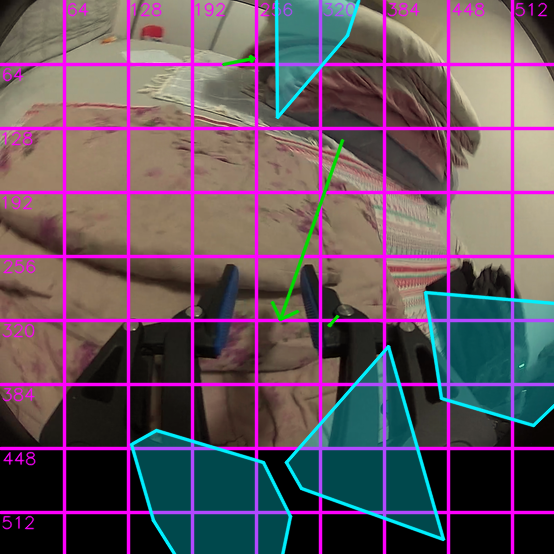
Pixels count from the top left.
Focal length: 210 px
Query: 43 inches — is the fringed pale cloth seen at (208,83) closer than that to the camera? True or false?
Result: True.
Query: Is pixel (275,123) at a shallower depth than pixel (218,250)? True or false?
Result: False.
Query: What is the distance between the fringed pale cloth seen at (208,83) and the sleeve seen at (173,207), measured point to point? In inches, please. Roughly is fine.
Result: Around 22 inches, point to point.
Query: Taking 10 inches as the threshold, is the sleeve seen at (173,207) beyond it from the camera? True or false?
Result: False.
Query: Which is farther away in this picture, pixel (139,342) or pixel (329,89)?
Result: Probably pixel (329,89).
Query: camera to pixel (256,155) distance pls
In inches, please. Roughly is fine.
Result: Close to 13 inches.
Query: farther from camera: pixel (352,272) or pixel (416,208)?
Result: Pixel (416,208) is the more distant one.
